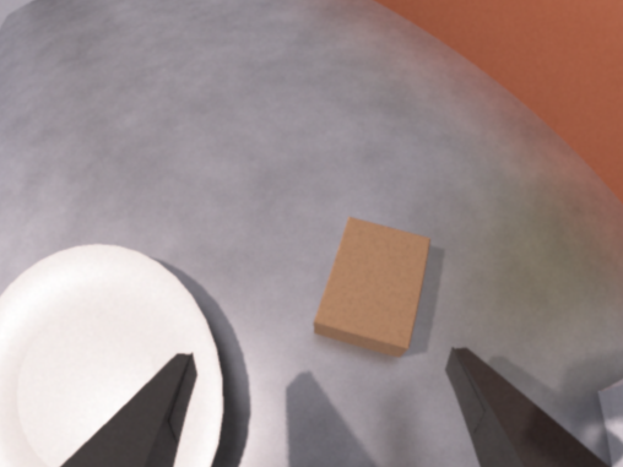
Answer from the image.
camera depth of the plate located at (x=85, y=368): 6.7 in
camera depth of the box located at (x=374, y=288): 7.0 in
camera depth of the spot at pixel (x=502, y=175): 9.7 in
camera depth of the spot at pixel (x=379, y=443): 6.2 in
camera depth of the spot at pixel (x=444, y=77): 12.2 in
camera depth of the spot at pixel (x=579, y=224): 8.7 in
